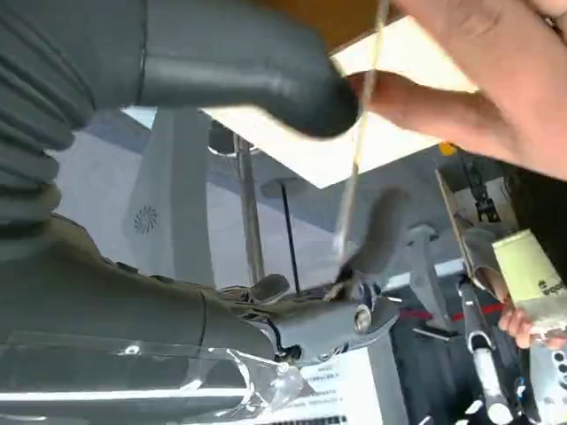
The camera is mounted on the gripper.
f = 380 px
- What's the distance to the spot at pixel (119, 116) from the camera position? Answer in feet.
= 5.2
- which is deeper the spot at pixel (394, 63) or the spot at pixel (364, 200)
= spot at pixel (364, 200)
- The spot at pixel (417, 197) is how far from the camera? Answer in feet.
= 9.8
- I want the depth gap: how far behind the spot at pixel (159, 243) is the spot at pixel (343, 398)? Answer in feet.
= 12.9
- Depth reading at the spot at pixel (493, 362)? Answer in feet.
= 5.2
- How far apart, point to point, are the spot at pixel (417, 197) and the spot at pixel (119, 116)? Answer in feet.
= 7.3
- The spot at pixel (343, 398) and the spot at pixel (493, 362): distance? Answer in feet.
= 13.3
